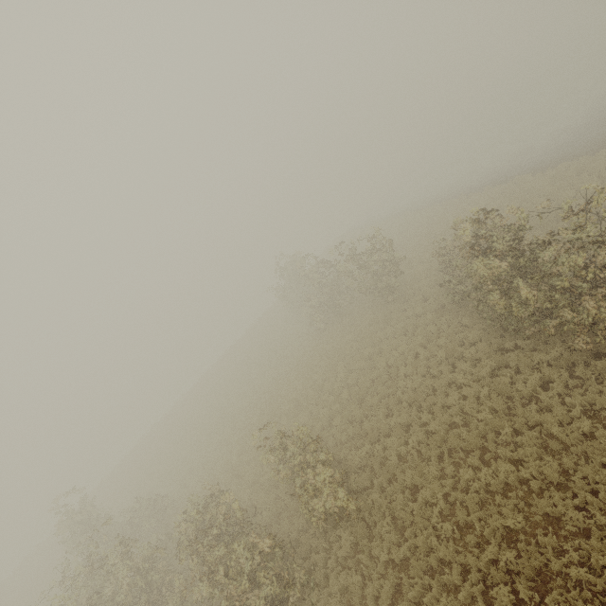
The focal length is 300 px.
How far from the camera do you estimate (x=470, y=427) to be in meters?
11.6

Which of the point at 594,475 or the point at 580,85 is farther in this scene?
the point at 580,85

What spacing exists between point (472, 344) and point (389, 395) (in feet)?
16.1

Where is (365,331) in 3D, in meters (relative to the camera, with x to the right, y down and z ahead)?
(4.48, 2.06, 21.56)

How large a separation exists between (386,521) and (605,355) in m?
9.76

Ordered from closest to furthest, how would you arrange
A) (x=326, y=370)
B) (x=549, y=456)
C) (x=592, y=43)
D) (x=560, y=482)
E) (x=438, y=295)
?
(x=560, y=482)
(x=549, y=456)
(x=438, y=295)
(x=326, y=370)
(x=592, y=43)

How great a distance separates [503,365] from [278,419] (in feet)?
46.3

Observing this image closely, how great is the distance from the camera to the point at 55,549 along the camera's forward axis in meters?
29.4

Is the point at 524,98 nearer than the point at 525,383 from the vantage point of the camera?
No

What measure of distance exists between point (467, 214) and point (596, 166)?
802 centimetres

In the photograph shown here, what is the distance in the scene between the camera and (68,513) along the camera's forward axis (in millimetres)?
18953

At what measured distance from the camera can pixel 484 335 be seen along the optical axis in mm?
14789

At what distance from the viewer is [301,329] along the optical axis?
29.8m

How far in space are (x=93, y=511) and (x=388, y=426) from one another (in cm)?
1886

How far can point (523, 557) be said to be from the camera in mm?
8367

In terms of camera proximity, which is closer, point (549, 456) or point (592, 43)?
point (549, 456)

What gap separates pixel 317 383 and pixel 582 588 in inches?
581

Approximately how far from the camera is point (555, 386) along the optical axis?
10.8 metres

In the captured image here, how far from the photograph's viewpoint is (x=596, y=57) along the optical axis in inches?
1304

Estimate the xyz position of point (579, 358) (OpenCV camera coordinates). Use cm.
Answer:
(1003, 201, 1098)

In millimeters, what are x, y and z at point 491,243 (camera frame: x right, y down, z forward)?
(7316, -2292, 11734)

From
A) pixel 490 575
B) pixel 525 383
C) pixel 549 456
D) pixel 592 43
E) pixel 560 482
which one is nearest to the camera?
pixel 490 575
